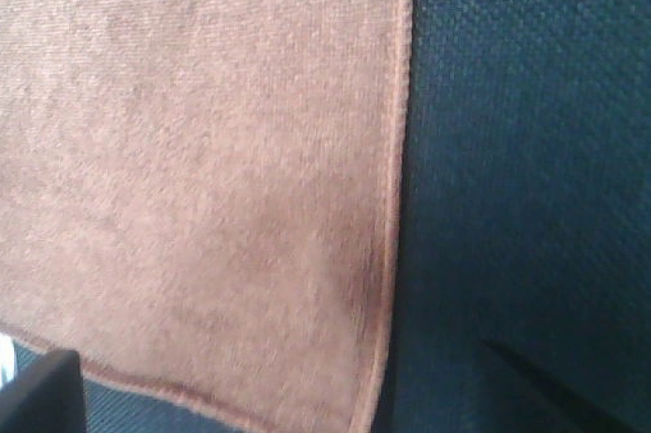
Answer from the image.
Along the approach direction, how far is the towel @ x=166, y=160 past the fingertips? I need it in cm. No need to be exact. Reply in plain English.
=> Moving straight along its axis, the tool tip reaches the level of the towel @ x=166, y=160 after 9 cm.
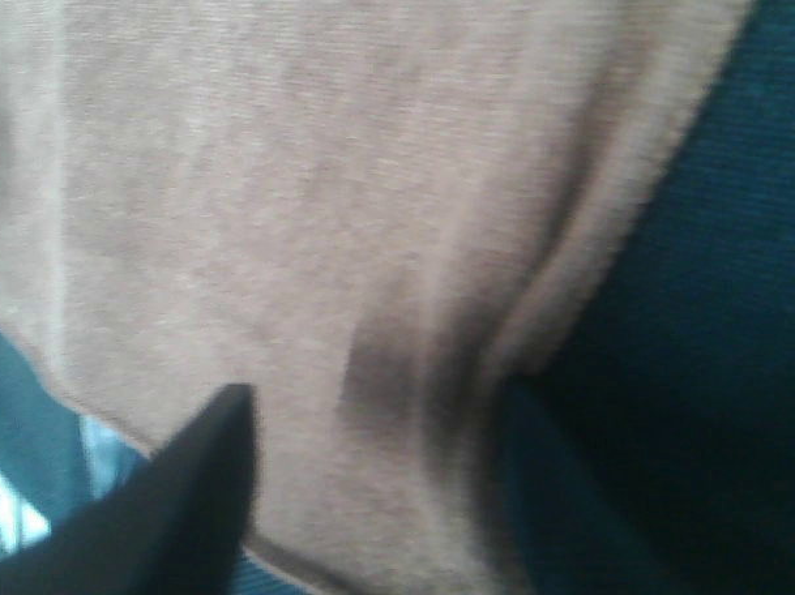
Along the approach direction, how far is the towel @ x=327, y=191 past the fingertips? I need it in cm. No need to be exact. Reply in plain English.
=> Moving straight along its axis, the tool tip reaches the level of the towel @ x=327, y=191 after 4 cm.
